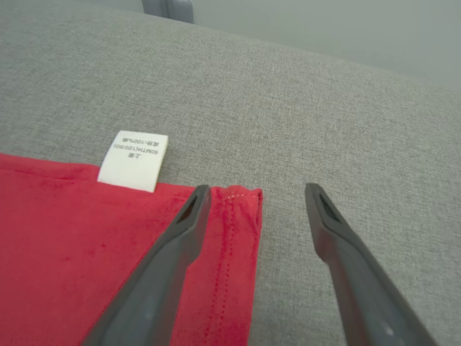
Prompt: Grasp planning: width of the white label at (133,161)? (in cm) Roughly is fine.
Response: 3 cm

